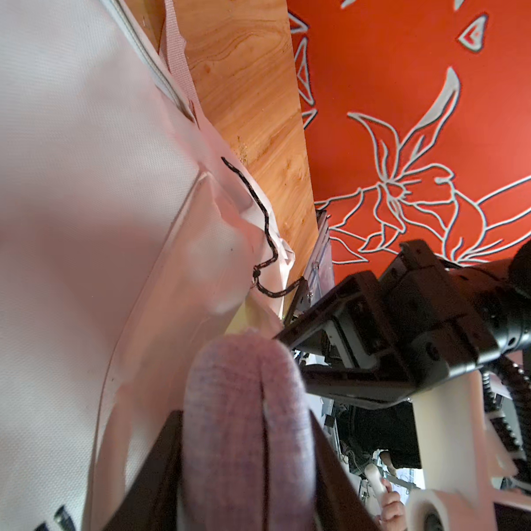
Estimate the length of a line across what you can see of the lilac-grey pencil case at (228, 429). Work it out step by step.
Real span ≈ 3.3 cm
Edge pixels: (182, 429), (313, 431)
Apparent span = √((313 − 182)² + (431 − 429)²) = 131 px
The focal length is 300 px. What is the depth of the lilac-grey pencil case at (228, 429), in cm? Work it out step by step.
Depth = focal length × real span / apparent span = 300 × 3.3 / 131 = 7.6 cm
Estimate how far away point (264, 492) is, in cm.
6.8
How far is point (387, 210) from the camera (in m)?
0.66
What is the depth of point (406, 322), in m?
0.18
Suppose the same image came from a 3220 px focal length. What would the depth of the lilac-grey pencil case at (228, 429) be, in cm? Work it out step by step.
Depth = focal length × real span / apparent span = 3220 × 3.3 / 131 = 81.1 cm
